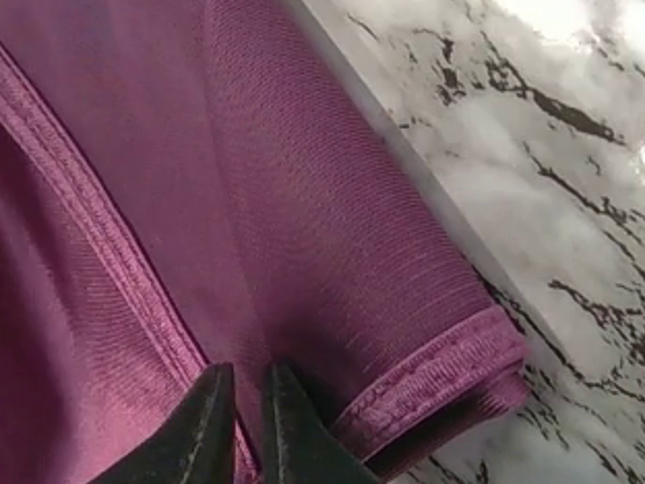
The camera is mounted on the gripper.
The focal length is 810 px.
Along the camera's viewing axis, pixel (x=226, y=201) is 0.146m out.
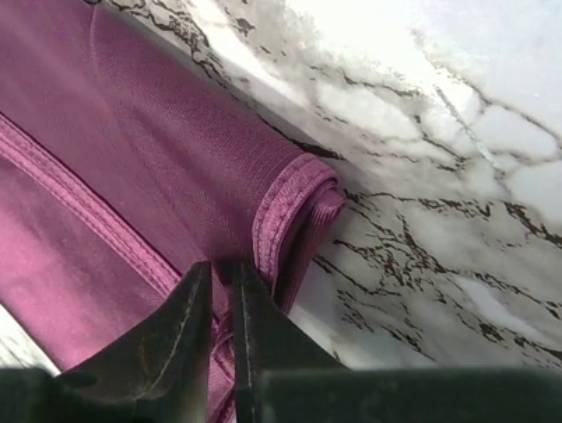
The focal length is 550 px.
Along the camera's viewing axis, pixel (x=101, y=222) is 0.189m out.
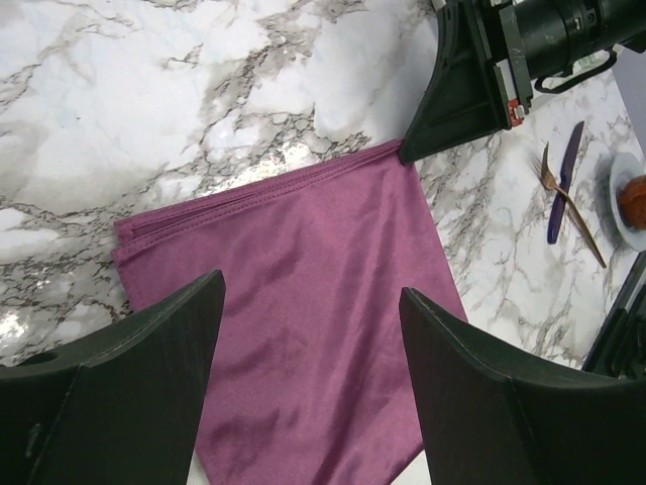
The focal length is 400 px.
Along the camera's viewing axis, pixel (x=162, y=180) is 0.240m out.
